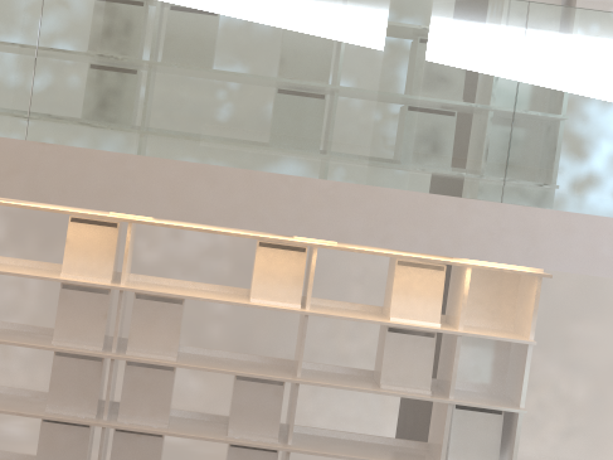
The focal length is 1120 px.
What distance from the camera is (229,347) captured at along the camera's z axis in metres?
9.50

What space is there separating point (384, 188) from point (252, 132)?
1.77 feet

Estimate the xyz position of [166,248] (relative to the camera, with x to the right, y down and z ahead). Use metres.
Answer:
(-1.19, 0.16, 9.43)

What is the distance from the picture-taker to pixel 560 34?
428 centimetres

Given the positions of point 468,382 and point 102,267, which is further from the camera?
point 468,382

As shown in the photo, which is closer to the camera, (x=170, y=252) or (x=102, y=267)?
(x=102, y=267)

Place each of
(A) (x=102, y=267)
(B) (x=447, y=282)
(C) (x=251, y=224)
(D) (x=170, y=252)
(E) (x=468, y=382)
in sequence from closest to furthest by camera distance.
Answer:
(C) (x=251, y=224) < (A) (x=102, y=267) < (E) (x=468, y=382) < (B) (x=447, y=282) < (D) (x=170, y=252)

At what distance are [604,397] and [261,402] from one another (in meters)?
5.14

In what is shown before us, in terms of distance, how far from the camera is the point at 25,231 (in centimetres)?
934

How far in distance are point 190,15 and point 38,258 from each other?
5597mm

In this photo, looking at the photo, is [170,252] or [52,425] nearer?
[52,425]

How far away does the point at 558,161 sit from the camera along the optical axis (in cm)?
430

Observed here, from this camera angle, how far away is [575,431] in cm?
975

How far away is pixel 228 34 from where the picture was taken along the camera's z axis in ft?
13.8

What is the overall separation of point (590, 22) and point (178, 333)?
2.39m

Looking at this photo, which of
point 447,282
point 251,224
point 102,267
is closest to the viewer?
point 251,224

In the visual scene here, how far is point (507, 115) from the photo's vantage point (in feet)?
14.0

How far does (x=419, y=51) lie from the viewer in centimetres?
425

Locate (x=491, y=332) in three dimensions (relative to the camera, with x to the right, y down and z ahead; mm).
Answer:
(899, 497, 5554)

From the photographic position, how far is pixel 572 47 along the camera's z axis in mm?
4285

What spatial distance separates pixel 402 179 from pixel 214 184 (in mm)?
717

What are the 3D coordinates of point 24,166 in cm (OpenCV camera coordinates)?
(-104, -23, 405)

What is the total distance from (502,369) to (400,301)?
0.71 metres
